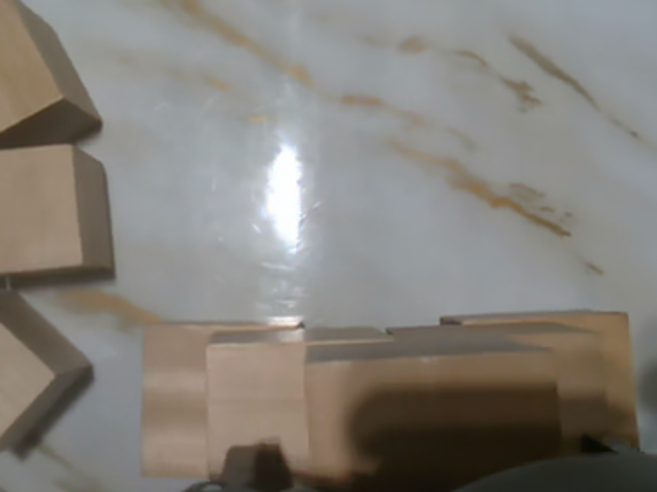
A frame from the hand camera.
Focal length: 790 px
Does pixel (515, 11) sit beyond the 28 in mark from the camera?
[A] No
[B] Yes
A
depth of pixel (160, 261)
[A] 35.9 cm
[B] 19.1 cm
A
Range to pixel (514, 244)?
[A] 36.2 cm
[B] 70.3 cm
A
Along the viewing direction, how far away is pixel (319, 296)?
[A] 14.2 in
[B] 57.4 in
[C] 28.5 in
A
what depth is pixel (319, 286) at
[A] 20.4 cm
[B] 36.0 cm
B
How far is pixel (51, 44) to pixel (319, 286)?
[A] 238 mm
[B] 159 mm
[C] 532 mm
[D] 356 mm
B
